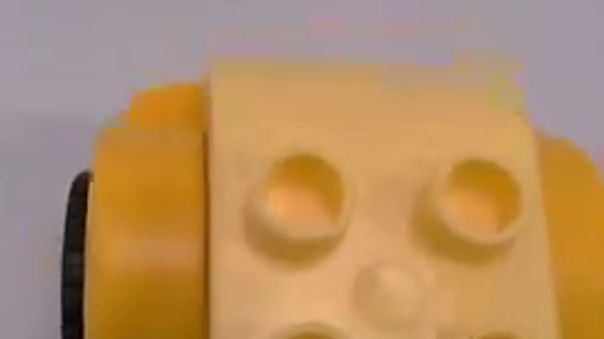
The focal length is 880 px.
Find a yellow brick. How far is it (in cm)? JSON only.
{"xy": [387, 315], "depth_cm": 7.9}
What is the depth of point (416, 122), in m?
0.087
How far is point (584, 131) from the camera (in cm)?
13.5
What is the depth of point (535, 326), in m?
0.081
